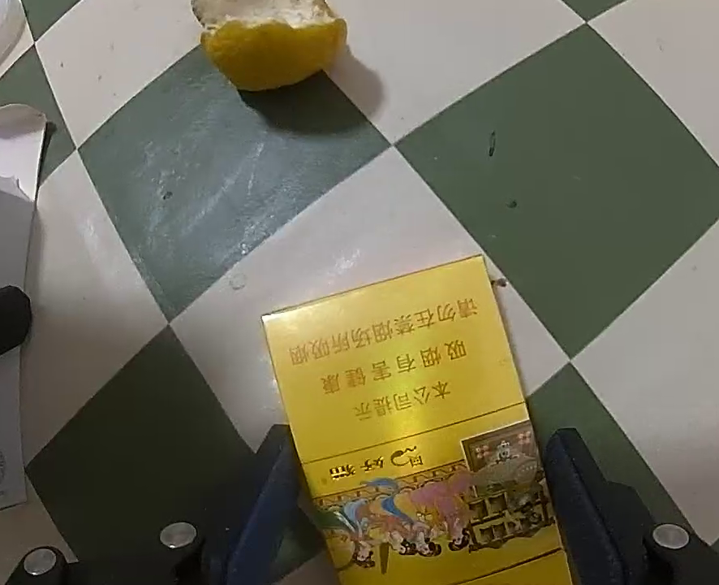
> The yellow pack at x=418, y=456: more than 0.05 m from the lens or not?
Yes.
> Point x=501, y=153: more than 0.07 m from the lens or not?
Yes.
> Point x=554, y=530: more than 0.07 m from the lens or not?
Yes.
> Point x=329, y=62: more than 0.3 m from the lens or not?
No.
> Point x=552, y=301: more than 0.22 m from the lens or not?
No.
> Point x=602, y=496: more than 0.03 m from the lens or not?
Yes.
